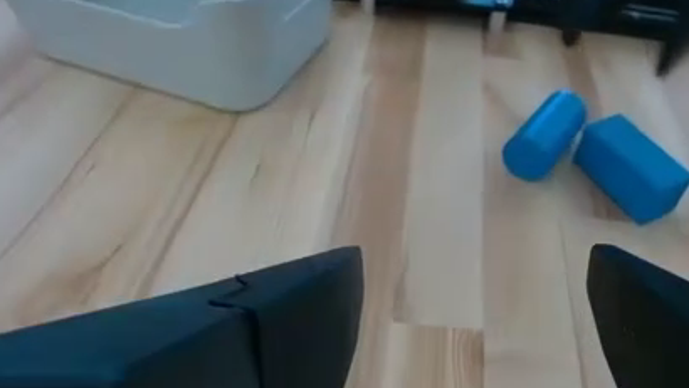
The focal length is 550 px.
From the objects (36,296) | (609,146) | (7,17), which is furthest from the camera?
(7,17)

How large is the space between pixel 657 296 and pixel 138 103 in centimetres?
34.4

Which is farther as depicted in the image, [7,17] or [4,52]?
[7,17]

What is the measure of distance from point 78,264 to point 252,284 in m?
0.23

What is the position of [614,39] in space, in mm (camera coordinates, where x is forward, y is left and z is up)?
(427, -227, 131)

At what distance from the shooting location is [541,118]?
1.026 ft

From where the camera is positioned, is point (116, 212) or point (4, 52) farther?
point (4, 52)

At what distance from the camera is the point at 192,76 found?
0.34 meters

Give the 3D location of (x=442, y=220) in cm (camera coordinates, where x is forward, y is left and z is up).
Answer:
(29.6, -5.5, -1.5)

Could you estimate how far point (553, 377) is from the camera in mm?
233

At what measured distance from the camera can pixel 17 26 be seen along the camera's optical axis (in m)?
0.42

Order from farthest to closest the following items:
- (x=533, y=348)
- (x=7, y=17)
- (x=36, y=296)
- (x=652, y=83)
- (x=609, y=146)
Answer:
1. (x=7, y=17)
2. (x=652, y=83)
3. (x=609, y=146)
4. (x=36, y=296)
5. (x=533, y=348)

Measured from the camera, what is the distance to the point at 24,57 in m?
0.39

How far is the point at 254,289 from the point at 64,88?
13.60 inches

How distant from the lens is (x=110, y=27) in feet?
1.12

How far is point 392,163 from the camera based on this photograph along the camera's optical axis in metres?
0.33

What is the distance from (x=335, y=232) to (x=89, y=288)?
11.6cm

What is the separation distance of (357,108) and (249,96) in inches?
2.68

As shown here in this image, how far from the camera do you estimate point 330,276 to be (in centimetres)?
9.1

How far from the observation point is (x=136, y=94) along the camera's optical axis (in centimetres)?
36.9

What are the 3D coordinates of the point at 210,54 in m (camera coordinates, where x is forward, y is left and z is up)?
(0.322, 0.075, 0.080)

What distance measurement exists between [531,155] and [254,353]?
270 millimetres

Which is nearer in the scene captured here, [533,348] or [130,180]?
[533,348]
